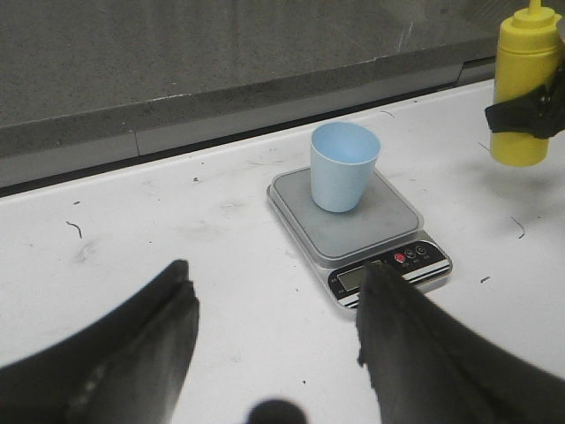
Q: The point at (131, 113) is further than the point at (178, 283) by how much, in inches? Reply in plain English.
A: Something like 17.3 in.
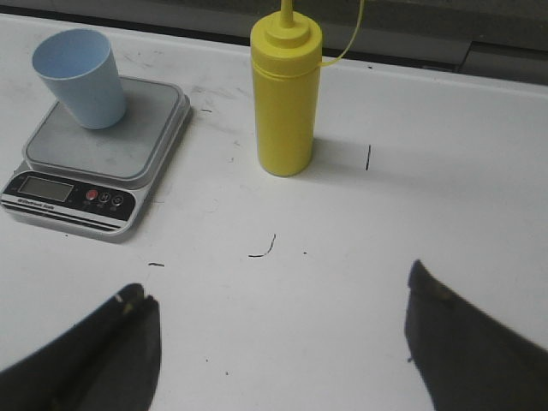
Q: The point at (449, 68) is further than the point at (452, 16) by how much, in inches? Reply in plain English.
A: Something like 3.1 in.
